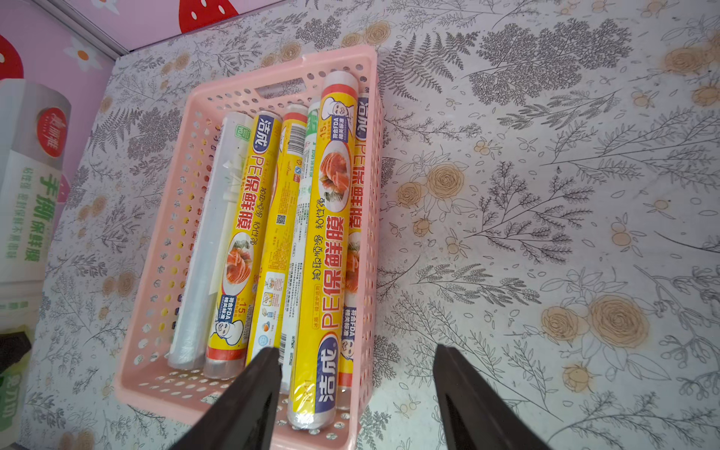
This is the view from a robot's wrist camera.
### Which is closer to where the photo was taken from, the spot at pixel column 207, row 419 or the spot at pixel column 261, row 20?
the spot at pixel column 207, row 419

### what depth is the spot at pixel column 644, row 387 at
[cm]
19.7 cm

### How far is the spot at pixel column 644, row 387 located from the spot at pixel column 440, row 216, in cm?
19.9 cm

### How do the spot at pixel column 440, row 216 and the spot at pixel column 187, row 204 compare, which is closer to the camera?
the spot at pixel column 440, row 216

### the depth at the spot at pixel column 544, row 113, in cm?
27.2 cm

